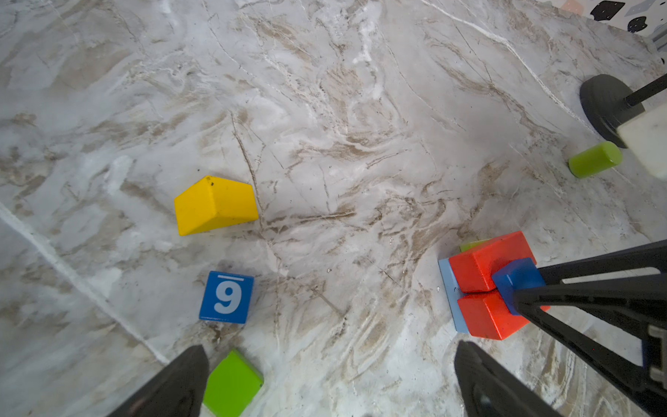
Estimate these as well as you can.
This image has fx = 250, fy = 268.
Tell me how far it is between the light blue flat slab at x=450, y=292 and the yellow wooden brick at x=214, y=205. Around 208 millimeters, point to point.
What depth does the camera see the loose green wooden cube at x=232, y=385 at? Close to 155 millimeters.
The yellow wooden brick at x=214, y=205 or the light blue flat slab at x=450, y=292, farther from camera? The light blue flat slab lies farther out.
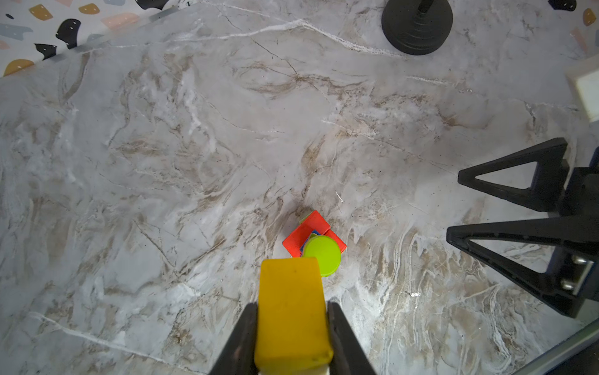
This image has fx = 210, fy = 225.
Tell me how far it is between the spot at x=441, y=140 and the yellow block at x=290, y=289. Around 356 millimeters, point to point.
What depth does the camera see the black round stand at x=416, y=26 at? Close to 344 millimeters.
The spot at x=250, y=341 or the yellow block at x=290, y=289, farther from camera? The yellow block at x=290, y=289 lies farther out.
